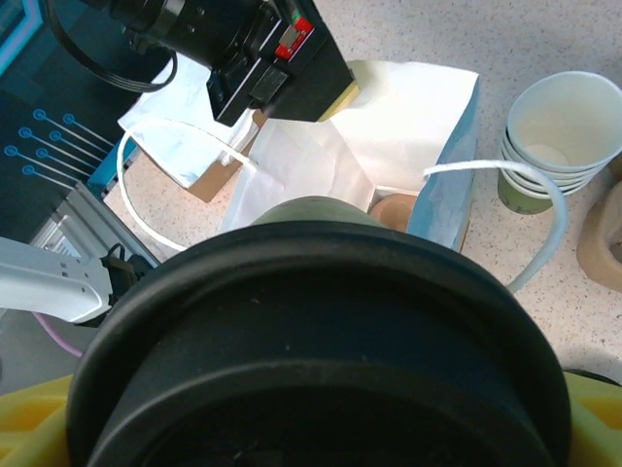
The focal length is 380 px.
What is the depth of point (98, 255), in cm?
65.4
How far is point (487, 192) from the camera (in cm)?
48.0
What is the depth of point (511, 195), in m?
0.405
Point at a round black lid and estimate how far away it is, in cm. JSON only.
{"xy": [321, 332], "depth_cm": 5.4}
